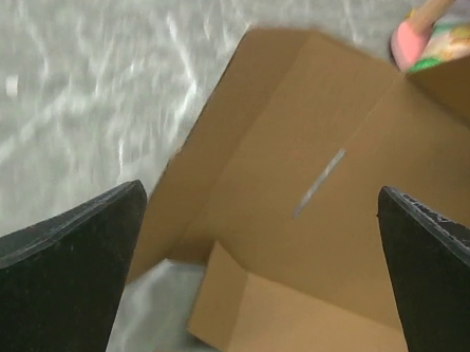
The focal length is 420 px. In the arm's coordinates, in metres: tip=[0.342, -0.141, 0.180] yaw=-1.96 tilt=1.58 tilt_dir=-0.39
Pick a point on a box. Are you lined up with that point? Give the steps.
Box: at (311, 125)
Spot straight below the gripper: (145, 318)
Offset right in the image ~ 0.045 m
Offset up in the image ~ 0.078 m
Image right, in the arm's axes = (cos(yaw), sin(yaw)) = (cos(-1.96), sin(-1.96)) = (-0.379, -0.925)
Image up, in the arm's axes = (-sin(yaw), cos(yaw)) = (0.925, -0.379)
Move = offset right * image right + offset up * image up = 0.045 * (-0.379, -0.925) + 0.078 * (0.925, -0.379) = (0.055, -0.071) m
Target = tip + move = (0.342, -0.141) + (0.055, -0.071) = (0.397, -0.212) m
Distance to move = sqrt(0.055**2 + (-0.071)**2) = 0.090 m
Lined up (within 0.02 m)? 0.090 >= 0.02, so no
